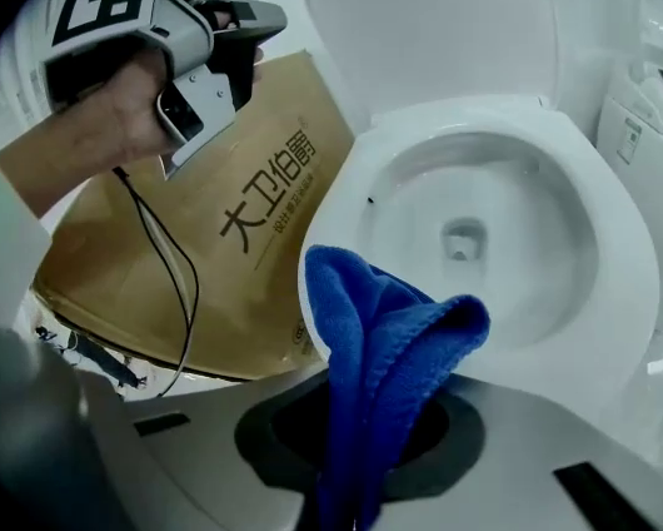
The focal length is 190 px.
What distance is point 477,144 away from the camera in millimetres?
219

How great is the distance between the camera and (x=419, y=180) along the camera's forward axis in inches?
12.14

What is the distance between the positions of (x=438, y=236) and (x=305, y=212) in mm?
315

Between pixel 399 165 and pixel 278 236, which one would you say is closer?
pixel 399 165

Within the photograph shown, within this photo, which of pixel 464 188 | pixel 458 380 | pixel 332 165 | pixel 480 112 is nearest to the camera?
pixel 458 380

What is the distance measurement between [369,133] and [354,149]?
48 mm

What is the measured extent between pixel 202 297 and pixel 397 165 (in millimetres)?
386

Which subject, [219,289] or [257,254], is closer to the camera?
[219,289]

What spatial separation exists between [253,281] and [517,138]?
0.490 metres

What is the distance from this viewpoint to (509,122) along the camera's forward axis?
14.9 centimetres

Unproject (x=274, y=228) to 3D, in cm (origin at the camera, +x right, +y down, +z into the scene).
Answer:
(-12.3, -7.8, 40.1)

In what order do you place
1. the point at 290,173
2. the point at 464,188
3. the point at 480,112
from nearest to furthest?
the point at 480,112 < the point at 464,188 < the point at 290,173

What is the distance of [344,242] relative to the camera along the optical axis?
0.760 ft

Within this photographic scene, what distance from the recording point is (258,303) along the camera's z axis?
37.0 centimetres

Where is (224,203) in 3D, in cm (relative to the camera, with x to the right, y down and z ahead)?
(-19.5, -11.0, 31.9)

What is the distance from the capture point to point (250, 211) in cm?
35.8

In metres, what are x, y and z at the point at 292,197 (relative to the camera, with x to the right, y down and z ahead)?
(-0.095, -0.160, 0.434)

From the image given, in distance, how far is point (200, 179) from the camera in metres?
0.283

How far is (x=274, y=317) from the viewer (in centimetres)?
39.8

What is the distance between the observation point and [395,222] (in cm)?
31.5

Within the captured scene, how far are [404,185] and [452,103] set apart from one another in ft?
0.553

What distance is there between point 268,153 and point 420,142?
31.7 centimetres
